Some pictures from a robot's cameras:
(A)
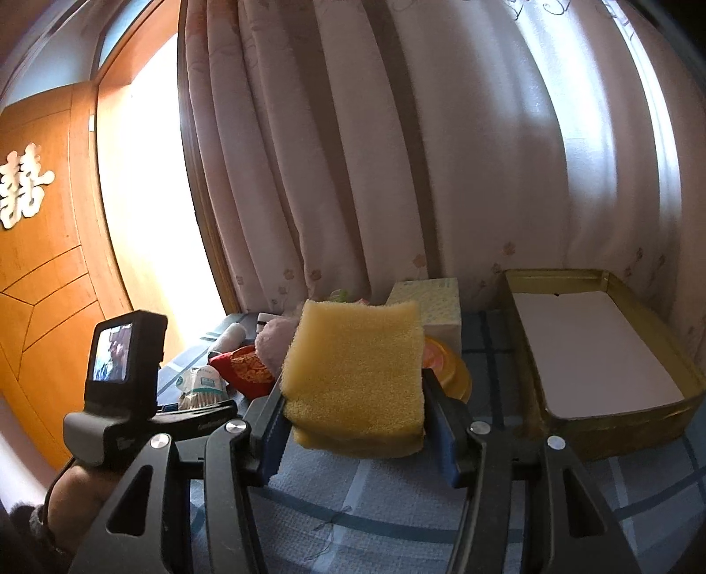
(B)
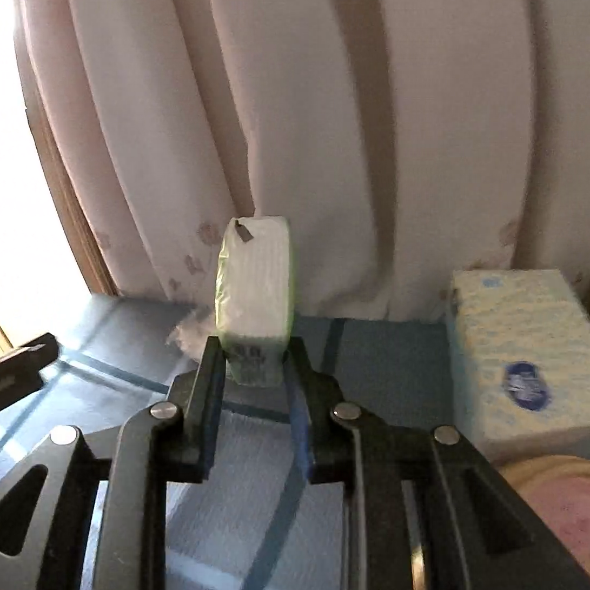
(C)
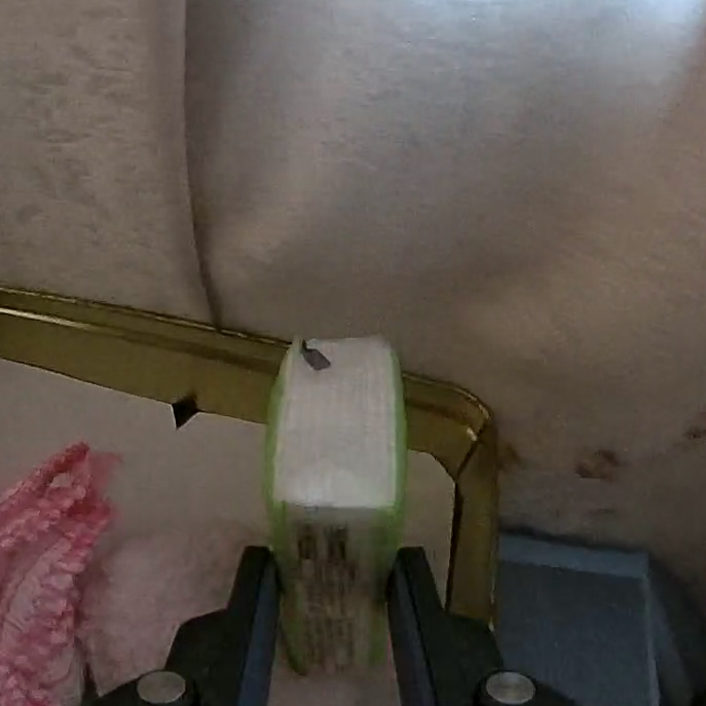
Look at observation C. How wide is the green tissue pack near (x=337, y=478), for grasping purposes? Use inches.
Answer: 0.9 inches
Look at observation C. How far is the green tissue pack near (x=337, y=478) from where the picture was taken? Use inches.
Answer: 4.1 inches
